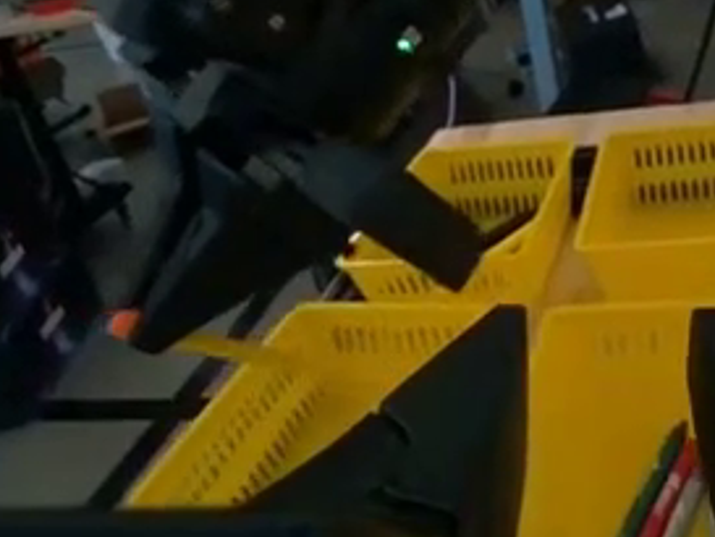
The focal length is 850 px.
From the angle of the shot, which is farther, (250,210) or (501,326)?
(250,210)

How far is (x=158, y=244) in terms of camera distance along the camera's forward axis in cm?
31.2

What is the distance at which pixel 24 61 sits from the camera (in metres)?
2.668

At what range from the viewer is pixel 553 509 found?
0.332 metres

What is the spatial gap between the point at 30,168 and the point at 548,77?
1366mm

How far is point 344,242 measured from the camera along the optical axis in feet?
0.984

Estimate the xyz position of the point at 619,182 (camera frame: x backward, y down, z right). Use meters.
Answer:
(-0.535, -0.056, 0.171)

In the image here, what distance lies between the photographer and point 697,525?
0.323m

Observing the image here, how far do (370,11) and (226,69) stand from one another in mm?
47

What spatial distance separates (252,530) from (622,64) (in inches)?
123.25

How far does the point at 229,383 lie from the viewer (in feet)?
1.366

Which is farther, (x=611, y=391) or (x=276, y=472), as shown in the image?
(x=276, y=472)

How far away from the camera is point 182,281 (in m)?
0.298

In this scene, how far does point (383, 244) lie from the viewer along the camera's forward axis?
0.780 feet

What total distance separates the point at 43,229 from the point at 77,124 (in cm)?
169.6

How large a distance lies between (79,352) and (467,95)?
1.291 metres

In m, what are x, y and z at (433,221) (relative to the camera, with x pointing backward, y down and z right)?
(-0.242, -0.013, 0.022)

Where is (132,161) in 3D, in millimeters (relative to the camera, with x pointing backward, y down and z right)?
(-3480, -419, -834)

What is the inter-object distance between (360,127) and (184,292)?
81 mm

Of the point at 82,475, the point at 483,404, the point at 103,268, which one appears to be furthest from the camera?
the point at 103,268

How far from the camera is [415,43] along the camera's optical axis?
27.7 cm

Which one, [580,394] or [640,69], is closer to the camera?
[580,394]

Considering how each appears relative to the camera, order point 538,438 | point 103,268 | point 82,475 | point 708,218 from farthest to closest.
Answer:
point 103,268 → point 82,475 → point 708,218 → point 538,438
